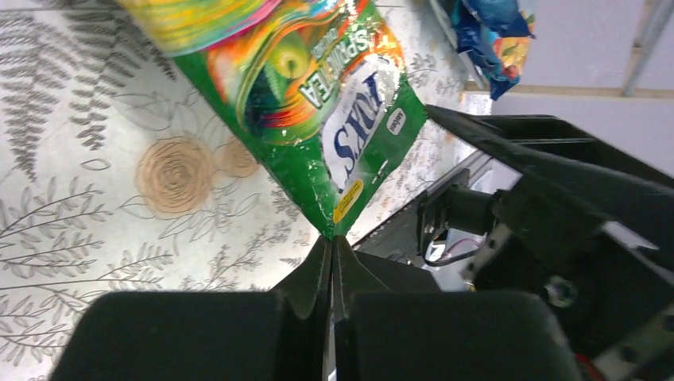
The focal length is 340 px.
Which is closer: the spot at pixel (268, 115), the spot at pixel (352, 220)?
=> the spot at pixel (268, 115)
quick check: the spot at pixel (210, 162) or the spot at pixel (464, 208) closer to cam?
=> the spot at pixel (210, 162)
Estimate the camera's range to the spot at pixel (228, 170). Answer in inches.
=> 7.5 inches
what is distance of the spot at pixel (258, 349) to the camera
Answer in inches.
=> 1.2 inches
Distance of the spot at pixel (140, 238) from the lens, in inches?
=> 6.2 inches
